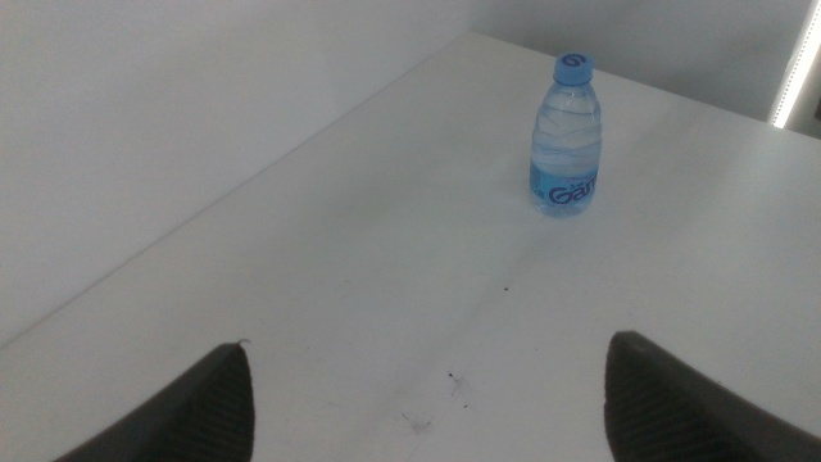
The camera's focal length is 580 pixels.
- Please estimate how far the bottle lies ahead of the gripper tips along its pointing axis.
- 16.0 in.
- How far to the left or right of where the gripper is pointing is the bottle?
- 5.3 in right.
